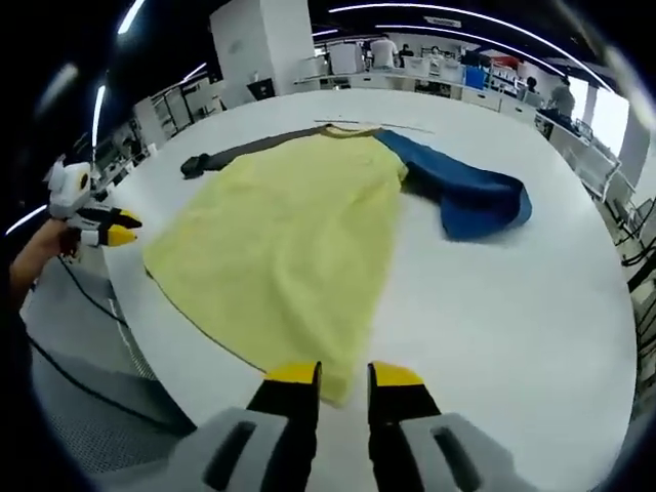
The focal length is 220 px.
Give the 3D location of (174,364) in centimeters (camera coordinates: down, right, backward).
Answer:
(9.4, -15.2, -14.0)

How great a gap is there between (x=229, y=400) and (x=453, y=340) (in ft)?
0.562

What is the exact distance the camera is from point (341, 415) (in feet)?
0.367

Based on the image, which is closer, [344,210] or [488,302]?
[488,302]

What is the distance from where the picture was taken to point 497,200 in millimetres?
199

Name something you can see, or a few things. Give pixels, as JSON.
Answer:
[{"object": "black cable", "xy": [93, 301]}]

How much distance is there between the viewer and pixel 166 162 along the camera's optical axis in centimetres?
58.6

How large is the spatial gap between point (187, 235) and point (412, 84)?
15.108 ft

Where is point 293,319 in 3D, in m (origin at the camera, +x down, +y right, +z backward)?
(0.043, -0.035, -0.158)

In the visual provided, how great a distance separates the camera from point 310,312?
16.0 centimetres

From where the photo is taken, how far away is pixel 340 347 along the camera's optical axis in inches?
5.47

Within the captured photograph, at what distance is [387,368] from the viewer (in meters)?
0.096

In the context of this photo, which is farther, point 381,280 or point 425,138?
point 425,138

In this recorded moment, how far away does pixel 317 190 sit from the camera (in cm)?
25.5

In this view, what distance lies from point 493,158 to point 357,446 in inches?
17.92

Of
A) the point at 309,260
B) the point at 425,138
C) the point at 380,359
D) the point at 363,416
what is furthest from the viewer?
the point at 425,138

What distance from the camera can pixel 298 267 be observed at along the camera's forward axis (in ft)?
0.616

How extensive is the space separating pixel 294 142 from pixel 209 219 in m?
0.228
